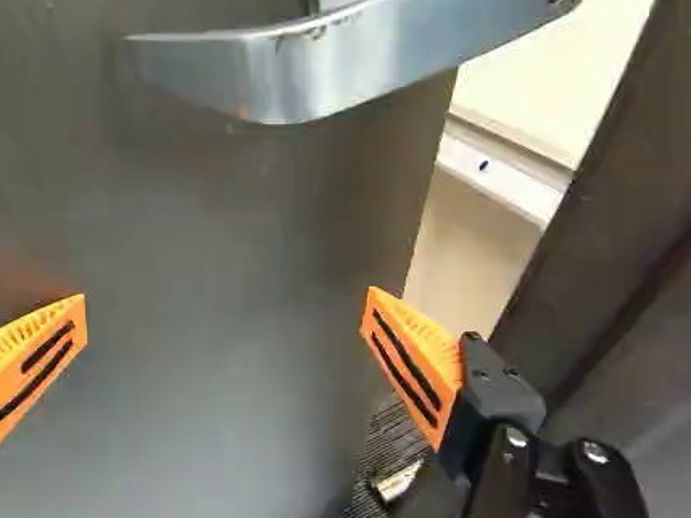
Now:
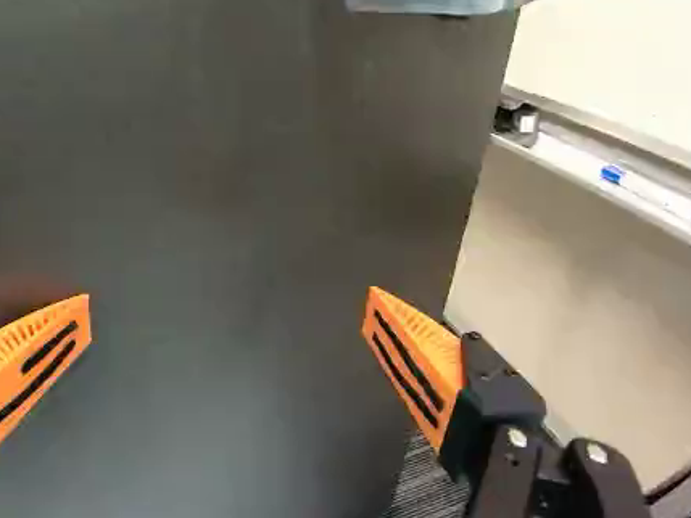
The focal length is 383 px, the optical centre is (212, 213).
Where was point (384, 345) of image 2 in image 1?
on the gripper
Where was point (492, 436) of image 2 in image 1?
on the gripper
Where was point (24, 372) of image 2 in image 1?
on the gripper
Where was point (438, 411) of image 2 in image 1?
on the gripper
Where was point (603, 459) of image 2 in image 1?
on the gripper
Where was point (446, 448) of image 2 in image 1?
on the gripper
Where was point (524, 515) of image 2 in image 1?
on the gripper
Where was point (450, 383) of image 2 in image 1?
on the gripper
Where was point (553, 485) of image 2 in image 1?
on the gripper
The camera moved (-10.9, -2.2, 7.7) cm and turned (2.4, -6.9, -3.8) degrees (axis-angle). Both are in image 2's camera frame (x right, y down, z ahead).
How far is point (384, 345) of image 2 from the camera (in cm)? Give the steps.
Match in image 1: it moves with the camera, so can't triangulate
Estimated depth ≈ 15.8 cm
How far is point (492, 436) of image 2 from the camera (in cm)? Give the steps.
Match in image 1: it moves with the camera, so can't triangulate
Estimated depth ≈ 10.3 cm
